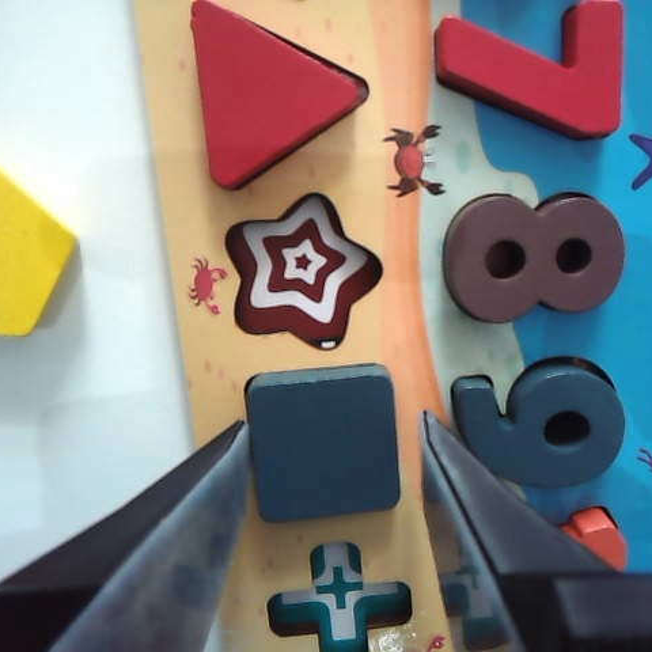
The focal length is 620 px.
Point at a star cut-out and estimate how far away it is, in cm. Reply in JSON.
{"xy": [303, 265], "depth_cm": 14.2}
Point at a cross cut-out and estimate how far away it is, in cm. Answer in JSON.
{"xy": [340, 596], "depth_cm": 15.2}
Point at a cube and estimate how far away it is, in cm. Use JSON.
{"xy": [323, 442], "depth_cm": 13.2}
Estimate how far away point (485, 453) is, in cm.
14.2
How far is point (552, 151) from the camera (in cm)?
13.8
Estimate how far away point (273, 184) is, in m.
0.14
